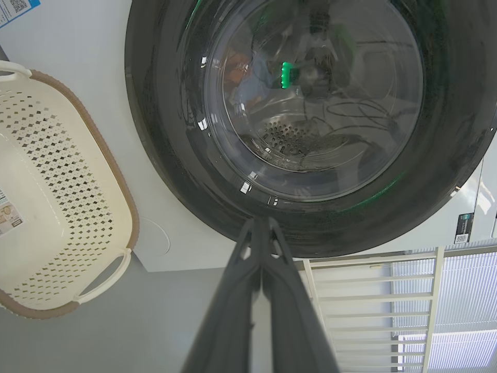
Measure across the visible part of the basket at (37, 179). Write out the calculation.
Physical size ≈ 29.7 cm
Edges: (37, 72), (37, 318)
Size in the image = 318 - 72 = 246 px
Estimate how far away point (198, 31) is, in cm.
29.3
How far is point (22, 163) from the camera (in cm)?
38.8
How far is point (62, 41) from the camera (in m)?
0.341
